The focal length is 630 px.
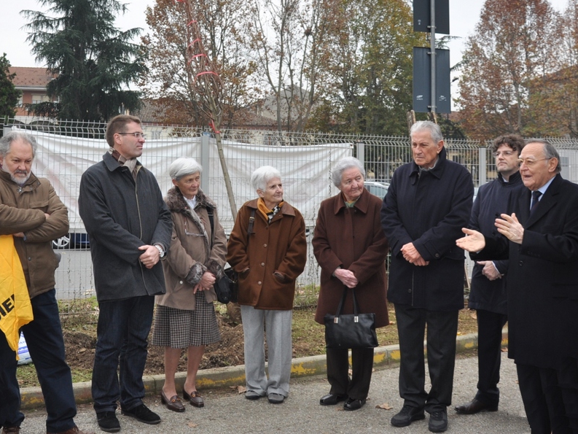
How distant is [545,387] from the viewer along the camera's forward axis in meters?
4.03

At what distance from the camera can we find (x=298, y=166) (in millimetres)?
8875

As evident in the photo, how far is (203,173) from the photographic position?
8.12 metres

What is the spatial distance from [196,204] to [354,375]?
1.98 m

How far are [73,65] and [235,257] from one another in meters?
36.8

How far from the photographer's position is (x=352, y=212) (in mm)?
5384

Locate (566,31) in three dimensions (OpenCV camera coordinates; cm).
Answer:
(1298, -868, 2937)

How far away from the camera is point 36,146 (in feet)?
14.8

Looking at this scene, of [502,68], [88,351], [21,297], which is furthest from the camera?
[502,68]

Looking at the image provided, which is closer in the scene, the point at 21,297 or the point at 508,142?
the point at 21,297

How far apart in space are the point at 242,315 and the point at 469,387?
221 centimetres

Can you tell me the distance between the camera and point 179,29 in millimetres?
10528

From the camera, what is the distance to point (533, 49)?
96.4 feet

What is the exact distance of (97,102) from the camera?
127ft

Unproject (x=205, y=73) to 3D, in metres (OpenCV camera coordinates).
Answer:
(-0.92, -1.58, 6.89)

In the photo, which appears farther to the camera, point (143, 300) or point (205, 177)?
point (205, 177)

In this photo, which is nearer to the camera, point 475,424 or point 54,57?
point 475,424

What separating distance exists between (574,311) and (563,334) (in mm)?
156

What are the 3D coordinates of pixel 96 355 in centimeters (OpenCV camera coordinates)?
(-143, 103, 468)

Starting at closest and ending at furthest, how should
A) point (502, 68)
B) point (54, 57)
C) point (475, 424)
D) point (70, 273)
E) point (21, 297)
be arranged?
point (21, 297) → point (475, 424) → point (70, 273) → point (502, 68) → point (54, 57)

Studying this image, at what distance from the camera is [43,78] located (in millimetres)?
65643

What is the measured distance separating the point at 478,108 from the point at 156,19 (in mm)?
16293

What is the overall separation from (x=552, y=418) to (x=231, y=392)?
2785 millimetres
